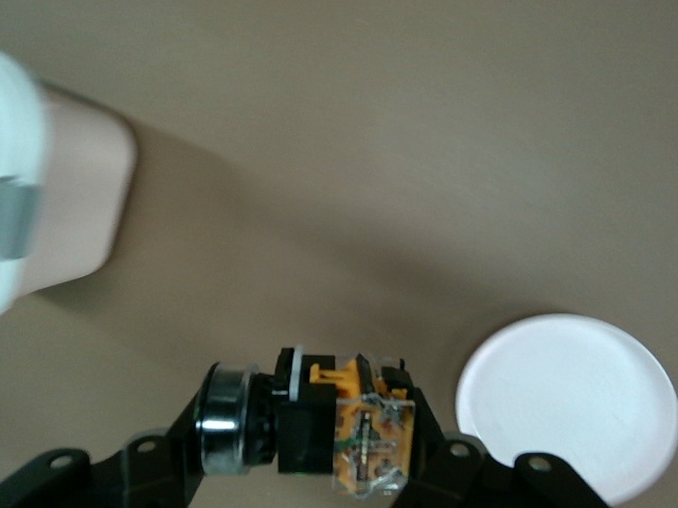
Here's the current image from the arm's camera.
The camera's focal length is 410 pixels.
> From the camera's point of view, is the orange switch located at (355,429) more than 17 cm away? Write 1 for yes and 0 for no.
0
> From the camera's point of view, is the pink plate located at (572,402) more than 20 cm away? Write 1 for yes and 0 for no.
1
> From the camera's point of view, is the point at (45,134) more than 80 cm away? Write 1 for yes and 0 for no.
0
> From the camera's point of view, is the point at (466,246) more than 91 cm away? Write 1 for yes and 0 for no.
0
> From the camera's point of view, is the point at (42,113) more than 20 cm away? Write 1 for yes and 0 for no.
1
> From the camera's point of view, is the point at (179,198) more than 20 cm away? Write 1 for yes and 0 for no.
1
